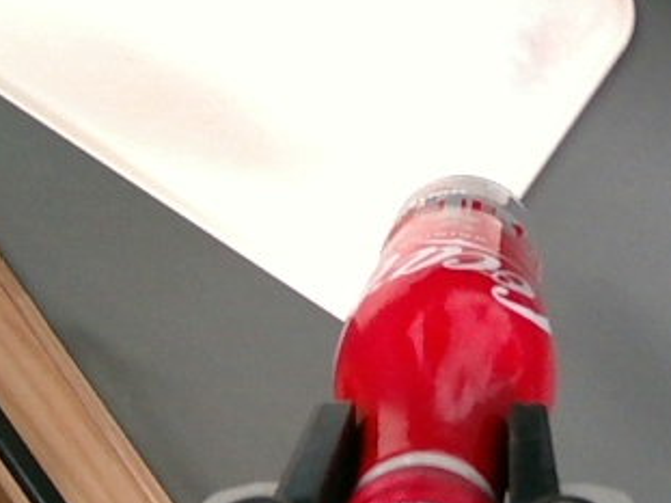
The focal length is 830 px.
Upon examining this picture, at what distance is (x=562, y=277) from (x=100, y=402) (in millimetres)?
309

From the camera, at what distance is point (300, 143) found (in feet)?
1.692

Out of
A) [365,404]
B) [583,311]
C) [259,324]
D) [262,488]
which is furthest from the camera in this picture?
[259,324]

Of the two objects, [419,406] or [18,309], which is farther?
[18,309]

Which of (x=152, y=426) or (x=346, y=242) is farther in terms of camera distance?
(x=152, y=426)

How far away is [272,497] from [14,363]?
0.447 meters

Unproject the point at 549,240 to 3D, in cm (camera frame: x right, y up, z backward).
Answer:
(13.2, 0.6, -50.2)

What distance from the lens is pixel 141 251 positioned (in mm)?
553

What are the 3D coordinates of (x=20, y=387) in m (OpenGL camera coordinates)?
(-0.179, -0.077, -0.525)

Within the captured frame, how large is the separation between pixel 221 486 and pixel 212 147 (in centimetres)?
22.4

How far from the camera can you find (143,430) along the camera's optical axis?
582mm

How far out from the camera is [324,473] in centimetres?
13.2

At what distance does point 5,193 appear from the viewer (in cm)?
56.1

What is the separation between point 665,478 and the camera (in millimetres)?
524

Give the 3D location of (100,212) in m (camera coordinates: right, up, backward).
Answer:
(-0.145, 0.026, -0.552)

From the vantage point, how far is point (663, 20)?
1.502ft

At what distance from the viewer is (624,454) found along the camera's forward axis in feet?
1.724

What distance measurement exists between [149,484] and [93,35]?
28.9cm

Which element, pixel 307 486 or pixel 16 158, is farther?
pixel 16 158

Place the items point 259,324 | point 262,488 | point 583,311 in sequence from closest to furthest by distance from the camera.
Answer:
point 262,488, point 583,311, point 259,324

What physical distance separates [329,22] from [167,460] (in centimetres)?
30.5

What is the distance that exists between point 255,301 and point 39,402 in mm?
135

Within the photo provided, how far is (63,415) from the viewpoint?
1.782ft
